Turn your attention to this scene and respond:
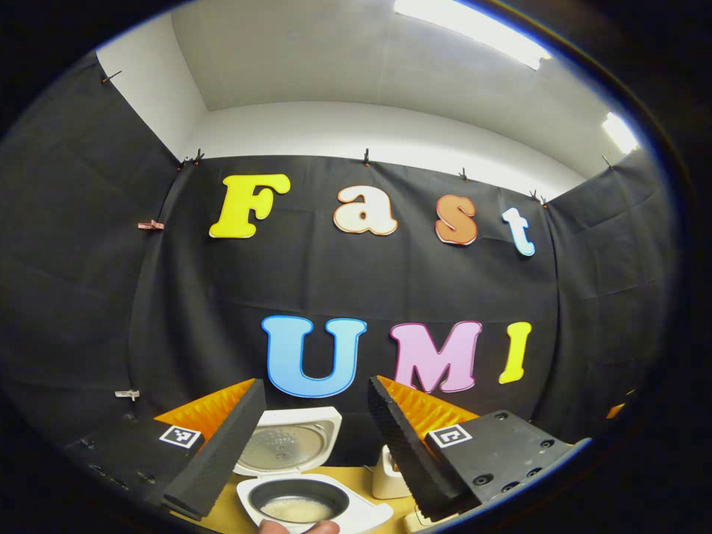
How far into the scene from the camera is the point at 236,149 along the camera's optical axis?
90.8 cm

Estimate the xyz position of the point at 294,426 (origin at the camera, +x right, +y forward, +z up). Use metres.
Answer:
(-0.091, 0.314, -0.314)

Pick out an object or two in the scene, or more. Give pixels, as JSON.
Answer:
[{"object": "rice cooker", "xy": [311, 504]}]

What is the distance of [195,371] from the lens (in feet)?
1.888

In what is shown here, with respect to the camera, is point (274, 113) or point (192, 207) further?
point (274, 113)

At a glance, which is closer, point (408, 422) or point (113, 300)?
point (408, 422)

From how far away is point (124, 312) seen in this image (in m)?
0.497

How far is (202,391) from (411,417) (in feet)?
2.629

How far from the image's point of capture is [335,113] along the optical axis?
1085mm

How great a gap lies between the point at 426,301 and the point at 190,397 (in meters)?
0.890

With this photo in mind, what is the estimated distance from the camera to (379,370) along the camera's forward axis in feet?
2.251

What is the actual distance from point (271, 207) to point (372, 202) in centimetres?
38.4

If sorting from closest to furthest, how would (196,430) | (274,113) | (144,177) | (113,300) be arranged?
(196,430) < (113,300) < (144,177) < (274,113)

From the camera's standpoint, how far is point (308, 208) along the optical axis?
2.740 feet

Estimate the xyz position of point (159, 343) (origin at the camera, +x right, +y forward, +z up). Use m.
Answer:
(-0.664, 0.570, -0.305)

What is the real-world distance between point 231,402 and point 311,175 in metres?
0.952

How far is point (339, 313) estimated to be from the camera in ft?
2.392

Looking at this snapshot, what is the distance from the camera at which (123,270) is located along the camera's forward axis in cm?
51.0
